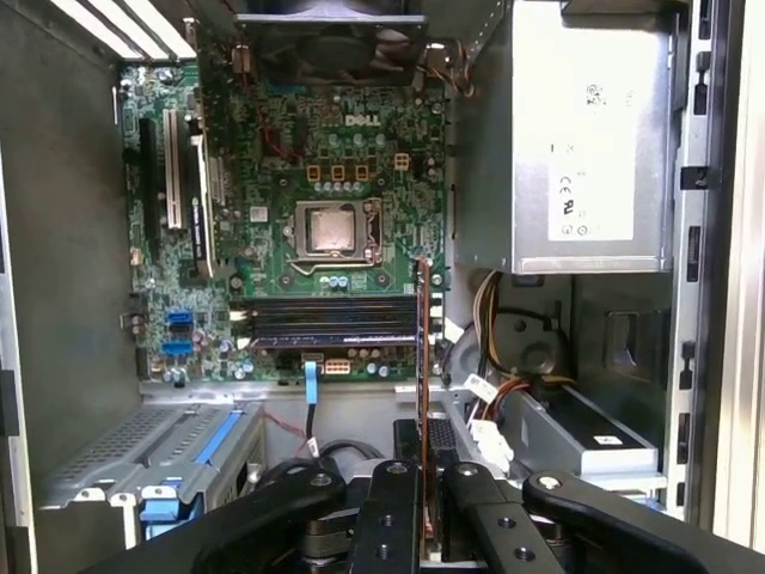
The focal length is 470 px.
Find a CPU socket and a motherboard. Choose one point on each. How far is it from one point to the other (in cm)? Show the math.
CPU socket: at (338, 233), depth ≈ 36.2 cm
Motherboard: at (288, 203), depth ≈ 36.4 cm
Gap across the image ≈ 4.5 cm
Depth gap = 36.4 − 36.2 = 0.2 cm
Total distance = √(gap across the image² + depth gap²) = √(4.5² + 0.2²) = 4.5 cm
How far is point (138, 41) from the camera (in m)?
0.319
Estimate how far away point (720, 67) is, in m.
0.214
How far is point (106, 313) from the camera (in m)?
0.334
